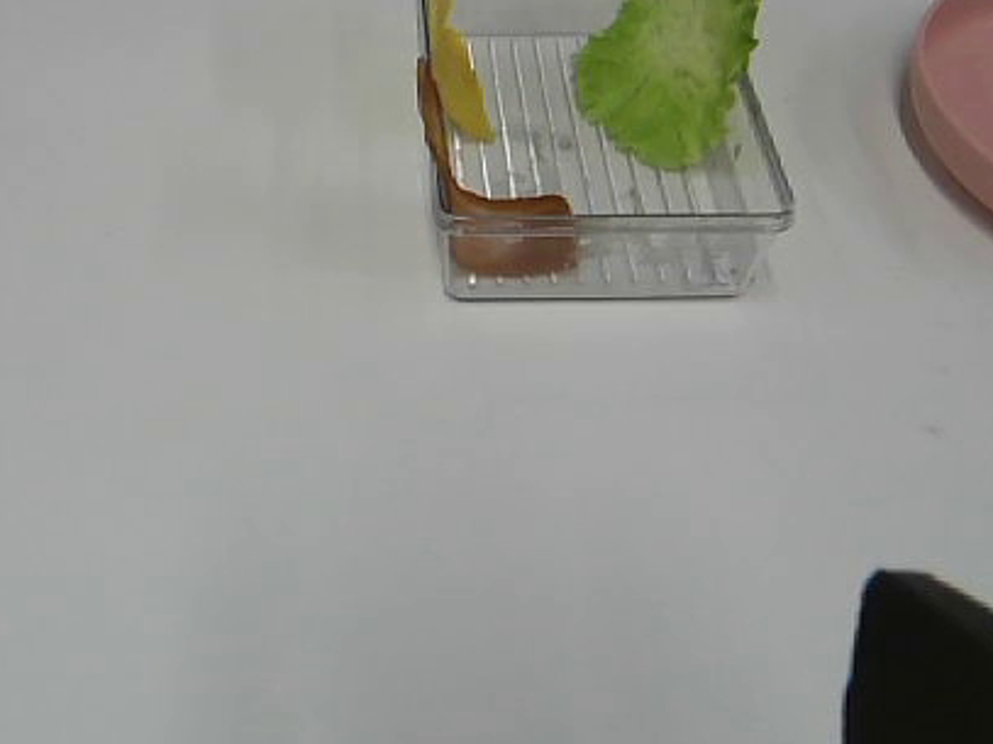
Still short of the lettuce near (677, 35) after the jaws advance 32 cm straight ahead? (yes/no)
yes
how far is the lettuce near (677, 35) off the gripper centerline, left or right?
My estimate is 134 mm right.
